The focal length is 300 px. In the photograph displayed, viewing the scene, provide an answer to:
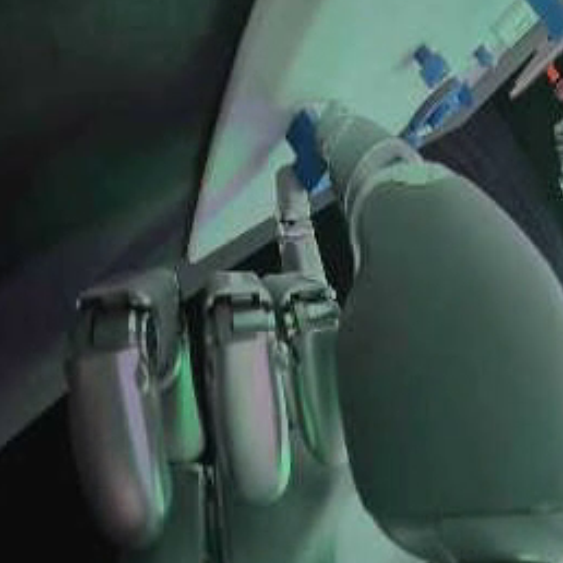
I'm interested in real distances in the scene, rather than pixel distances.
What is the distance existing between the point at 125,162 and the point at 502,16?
10.32 inches

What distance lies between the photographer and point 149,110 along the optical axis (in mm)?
83

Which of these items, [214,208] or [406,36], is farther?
[214,208]

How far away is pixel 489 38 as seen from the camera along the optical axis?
17.7 cm

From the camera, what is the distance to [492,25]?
152 millimetres

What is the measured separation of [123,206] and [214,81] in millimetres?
53

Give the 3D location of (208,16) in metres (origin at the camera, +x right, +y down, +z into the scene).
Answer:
(-0.023, -0.056, 0.068)

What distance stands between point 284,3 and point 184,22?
2.7cm

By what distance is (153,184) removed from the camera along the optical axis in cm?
11.2

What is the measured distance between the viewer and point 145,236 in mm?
136

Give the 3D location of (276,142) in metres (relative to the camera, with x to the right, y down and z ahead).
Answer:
(-0.004, -0.051, 0.131)

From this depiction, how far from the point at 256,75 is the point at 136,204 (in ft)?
0.21

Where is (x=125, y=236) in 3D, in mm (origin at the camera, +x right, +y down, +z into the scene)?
(-70, -14, 125)

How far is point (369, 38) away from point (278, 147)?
6.3 cm

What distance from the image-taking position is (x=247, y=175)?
14.1cm

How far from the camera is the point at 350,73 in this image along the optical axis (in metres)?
0.10

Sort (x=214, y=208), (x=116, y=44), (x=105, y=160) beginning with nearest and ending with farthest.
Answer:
(x=116, y=44) < (x=105, y=160) < (x=214, y=208)

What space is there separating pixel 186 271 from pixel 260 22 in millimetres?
155

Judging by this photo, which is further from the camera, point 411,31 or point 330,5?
point 411,31

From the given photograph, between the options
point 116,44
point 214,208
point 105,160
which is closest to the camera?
point 116,44

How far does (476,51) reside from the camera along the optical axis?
18.8cm

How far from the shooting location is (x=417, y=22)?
8.7cm

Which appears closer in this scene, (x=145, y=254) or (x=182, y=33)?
(x=182, y=33)
